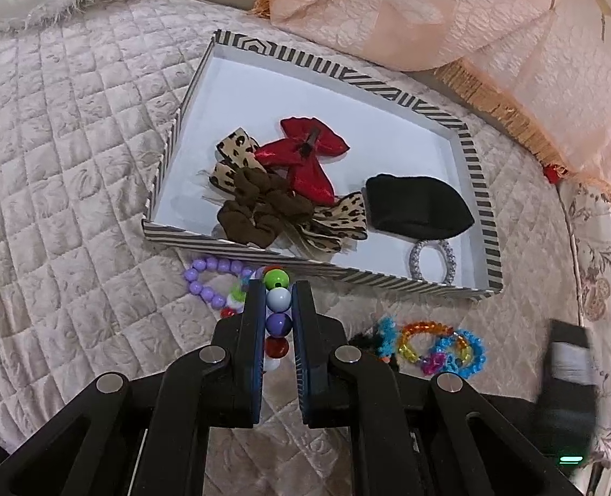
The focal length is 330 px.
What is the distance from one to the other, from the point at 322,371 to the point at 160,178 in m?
0.194

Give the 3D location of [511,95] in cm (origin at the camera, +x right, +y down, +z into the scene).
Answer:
(34.1, -23.2, 42.0)

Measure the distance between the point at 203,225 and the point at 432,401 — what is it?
0.703 ft

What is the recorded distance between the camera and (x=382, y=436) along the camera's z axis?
0.170ft

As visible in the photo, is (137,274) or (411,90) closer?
(137,274)

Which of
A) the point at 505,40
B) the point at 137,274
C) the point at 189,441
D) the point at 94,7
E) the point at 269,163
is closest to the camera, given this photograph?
the point at 189,441

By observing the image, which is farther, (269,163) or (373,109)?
(373,109)

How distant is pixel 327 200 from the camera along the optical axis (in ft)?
0.849

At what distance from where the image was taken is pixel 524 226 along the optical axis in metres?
0.420

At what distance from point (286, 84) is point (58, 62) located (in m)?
0.257

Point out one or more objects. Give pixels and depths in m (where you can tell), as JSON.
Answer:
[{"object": "black pouch", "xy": [418, 203], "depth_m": 0.298}, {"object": "silver bangle", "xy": [434, 259]}, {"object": "leopard bow", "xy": [237, 149], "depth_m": 0.255}, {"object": "striped tray", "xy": [473, 163], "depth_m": 0.366}, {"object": "red bow", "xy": [307, 157], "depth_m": 0.257}, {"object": "brown scrunchie", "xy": [261, 210], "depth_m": 0.225}]

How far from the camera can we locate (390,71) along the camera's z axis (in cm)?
42.9

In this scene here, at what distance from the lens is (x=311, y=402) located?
2.64 inches

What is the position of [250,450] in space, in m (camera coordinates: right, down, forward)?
(-0.034, 0.140, 0.196)

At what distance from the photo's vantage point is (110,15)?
282 mm

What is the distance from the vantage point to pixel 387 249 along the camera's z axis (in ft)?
0.983

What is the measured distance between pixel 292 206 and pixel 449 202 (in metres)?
0.169

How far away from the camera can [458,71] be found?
1.318 feet
